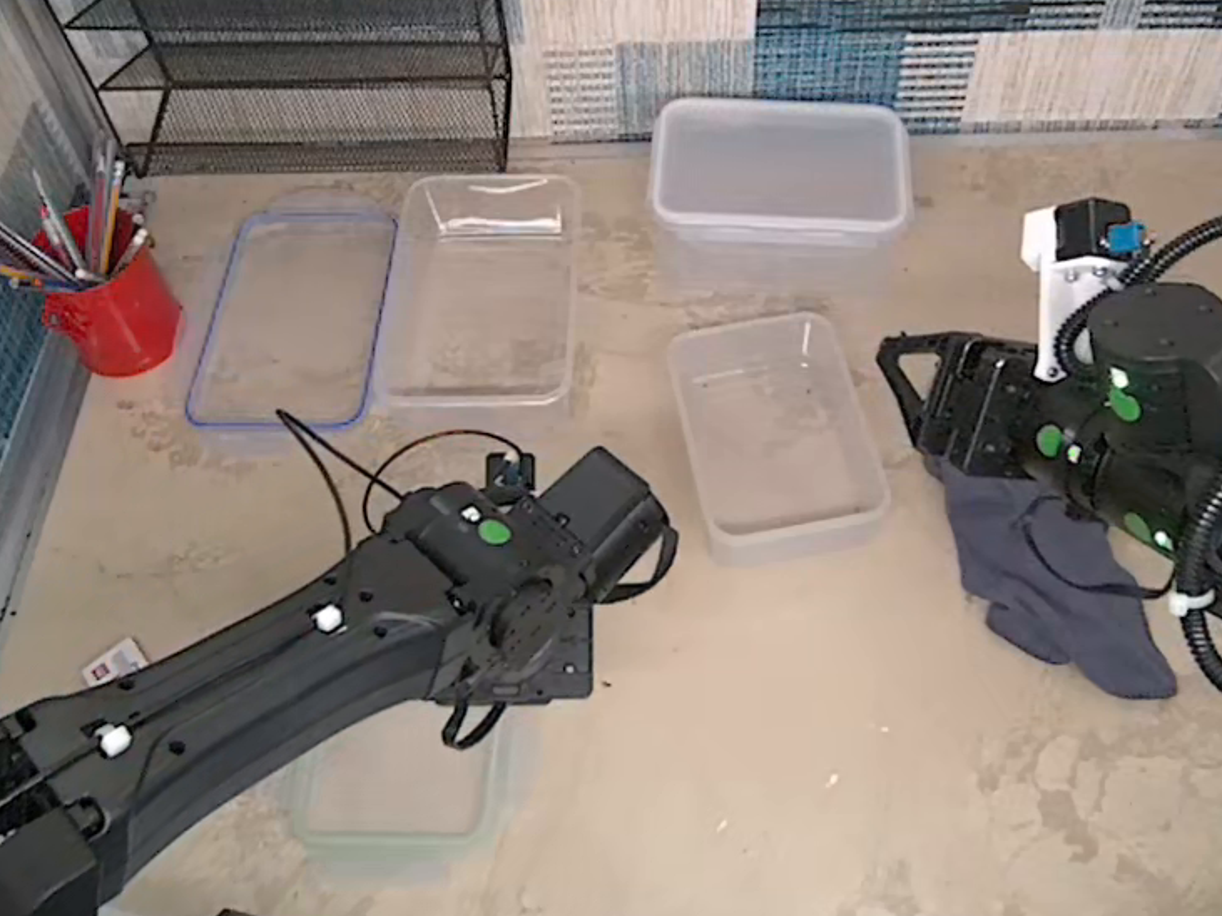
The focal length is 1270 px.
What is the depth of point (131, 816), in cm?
43.6
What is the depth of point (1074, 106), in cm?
124.1
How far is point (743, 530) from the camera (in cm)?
91.3
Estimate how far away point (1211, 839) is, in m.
0.827
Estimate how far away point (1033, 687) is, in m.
0.894
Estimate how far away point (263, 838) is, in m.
0.838
